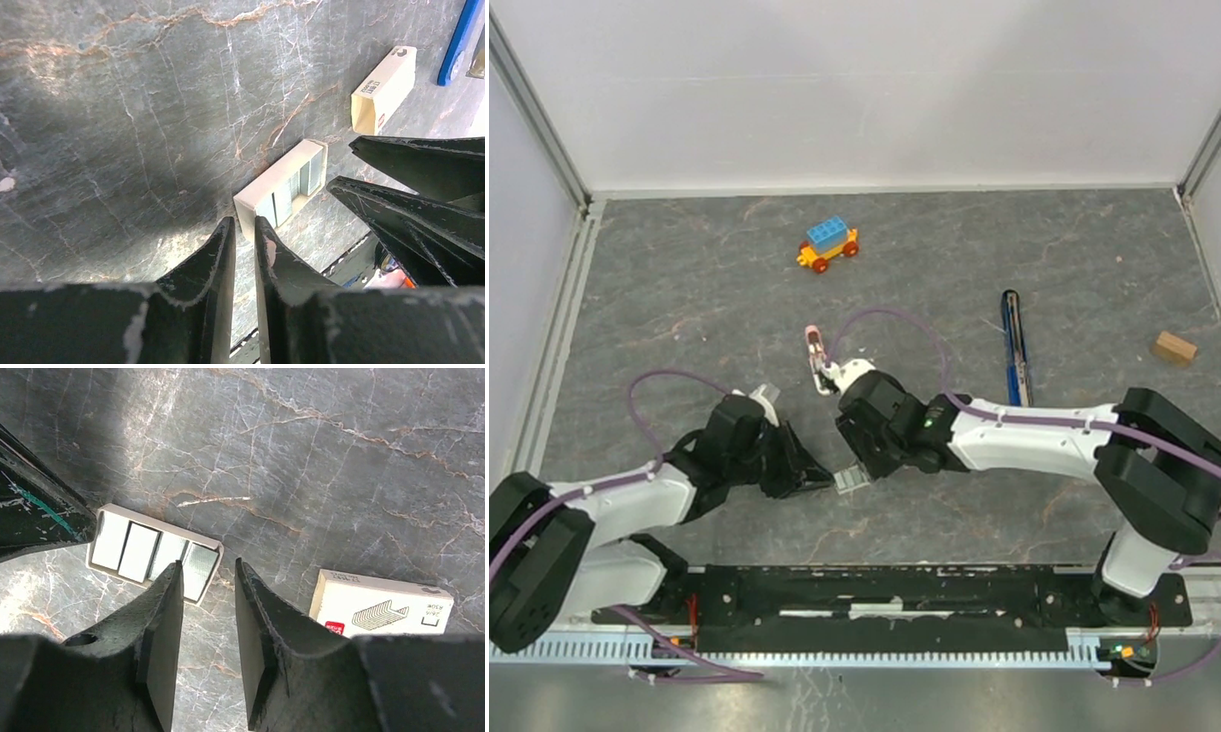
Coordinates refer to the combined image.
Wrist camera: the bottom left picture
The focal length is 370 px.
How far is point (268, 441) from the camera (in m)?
0.16
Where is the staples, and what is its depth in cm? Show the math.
Pixel: (134, 551)
Edges: (124, 549), (152, 557)
Size in the image = sqrt((152 - 124)^2 + (557 - 549)^2) = 29 px
Physical size: about 1.4 cm
Distance = focal length * physical size / size in the image = 370 * 1.4 / 29 = 17.9 cm
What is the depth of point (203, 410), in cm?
15.6
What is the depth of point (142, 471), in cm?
16.7
